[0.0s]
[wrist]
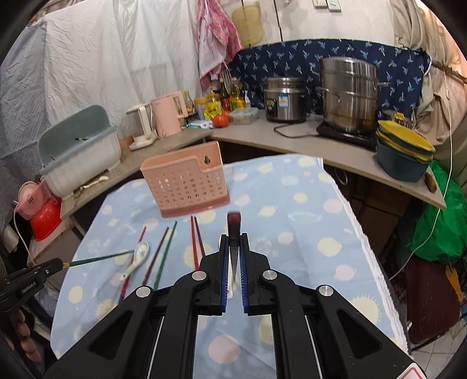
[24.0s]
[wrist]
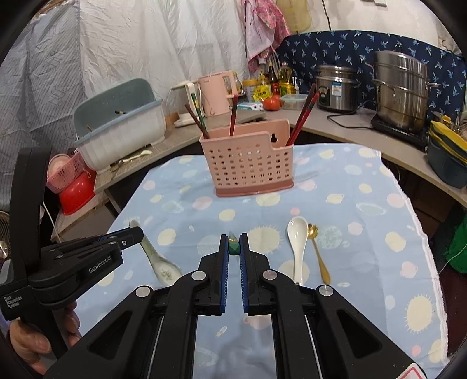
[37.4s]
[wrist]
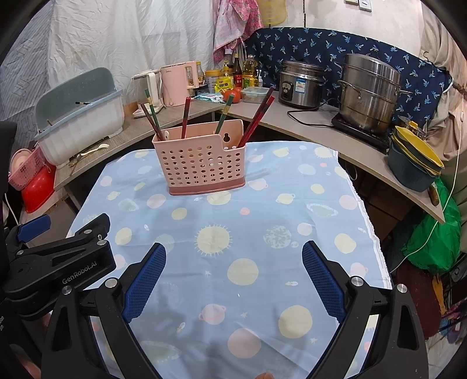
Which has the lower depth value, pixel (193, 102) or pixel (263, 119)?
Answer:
Pixel (263, 119) is closer to the camera.
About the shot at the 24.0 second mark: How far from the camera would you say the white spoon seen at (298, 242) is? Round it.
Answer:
The camera is 0.29 meters from the white spoon seen at (298, 242).
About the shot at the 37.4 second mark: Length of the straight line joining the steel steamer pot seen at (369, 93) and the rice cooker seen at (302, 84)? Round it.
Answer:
Just about 0.37 meters.
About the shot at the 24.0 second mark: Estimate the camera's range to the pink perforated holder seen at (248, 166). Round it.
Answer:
It's roughly 0.37 meters from the lens.
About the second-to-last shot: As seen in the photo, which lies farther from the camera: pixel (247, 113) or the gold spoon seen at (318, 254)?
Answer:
The more distant is pixel (247, 113).
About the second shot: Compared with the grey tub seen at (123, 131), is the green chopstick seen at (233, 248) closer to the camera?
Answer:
Yes
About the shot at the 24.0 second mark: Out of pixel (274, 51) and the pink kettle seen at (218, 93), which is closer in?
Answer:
The pink kettle seen at (218, 93) is closest.
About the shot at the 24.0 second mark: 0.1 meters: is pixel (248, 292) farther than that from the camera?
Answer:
No
